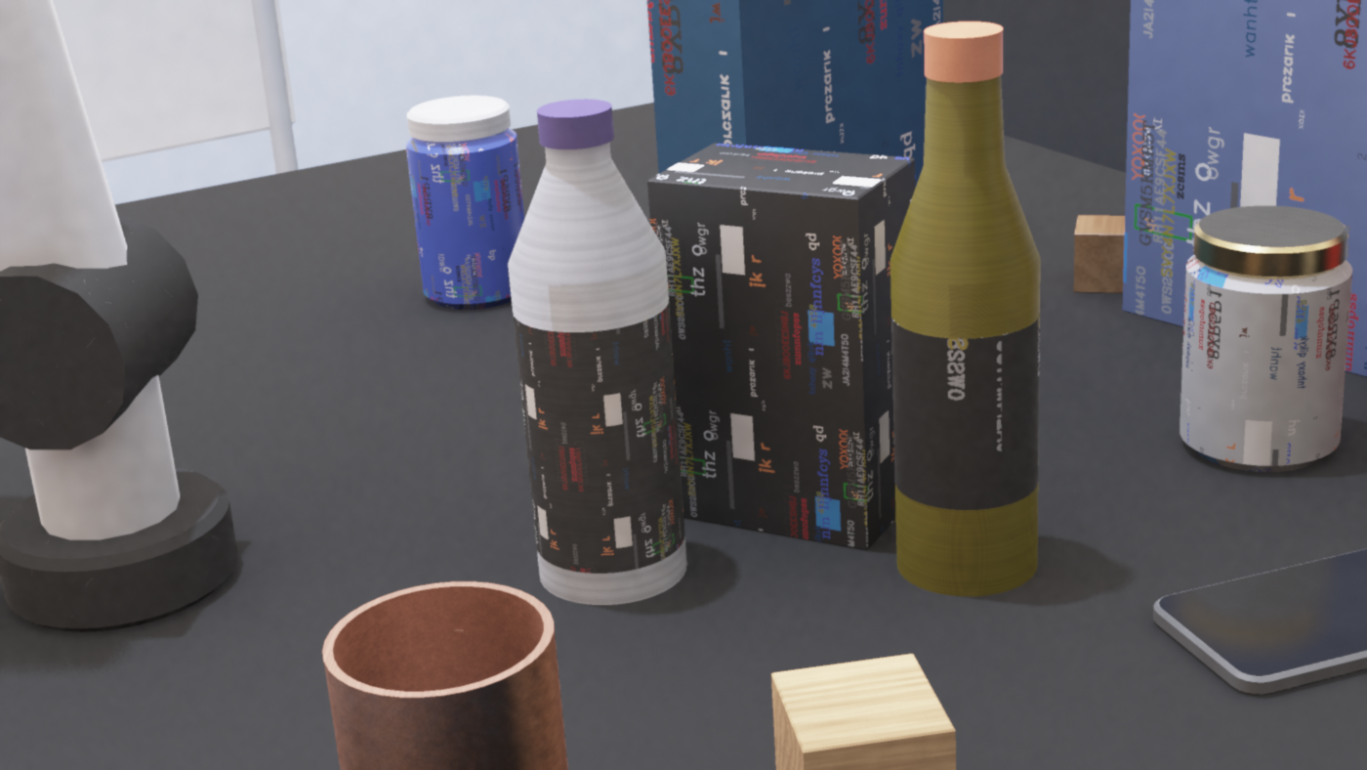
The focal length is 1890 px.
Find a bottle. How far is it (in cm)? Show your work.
Position in the image: (596, 372)
Opposite edges: (571, 99), (620, 603)
Size in the image = √((620 - 571)² + (603 - 99)²) = 506 px
Actual size ≈ 21.2 cm
Depth = focal length × actual size / size in the image = 1890 × 21.2 / 506 = 79.2 cm
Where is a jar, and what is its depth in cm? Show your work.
Position in the image: (1265, 337)
Opposite edges: (1256, 471), (1273, 206)
Size in the image = √((1273 - 1256)² + (471 - 206)²) = 266 px
Actual size ≈ 12.4 cm
Depth = focal length × actual size / size in the image = 1890 × 12.4 / 266 = 88.1 cm
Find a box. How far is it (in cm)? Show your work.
Position in the image: (784, 336)
Opposite edges: (761, 531), (783, 148)
Size in the image = √((783 - 761)² + (531 - 148)²) = 384 px
Actual size ≈ 17.1 cm
Depth = focal length × actual size / size in the image = 1890 × 17.1 / 384 = 84.2 cm
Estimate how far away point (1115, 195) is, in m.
1.299
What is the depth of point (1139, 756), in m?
0.672
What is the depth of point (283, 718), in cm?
73.2
